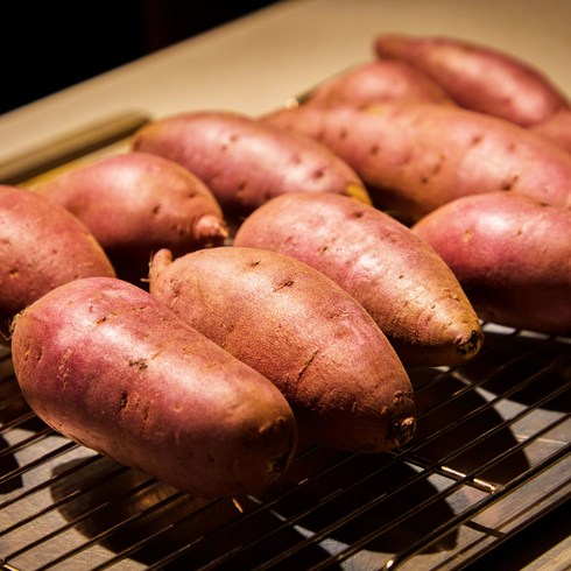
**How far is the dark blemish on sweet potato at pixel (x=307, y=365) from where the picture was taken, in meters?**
roughly 0.663 meters

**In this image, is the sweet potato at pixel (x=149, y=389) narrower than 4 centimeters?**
no

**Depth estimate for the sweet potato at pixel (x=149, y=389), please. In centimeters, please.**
roughly 64.3 centimeters

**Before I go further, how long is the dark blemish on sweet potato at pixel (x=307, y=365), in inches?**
roughly 0.7 inches

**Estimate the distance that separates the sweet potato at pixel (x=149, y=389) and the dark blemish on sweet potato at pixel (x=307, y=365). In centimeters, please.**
roughly 7.1 centimeters

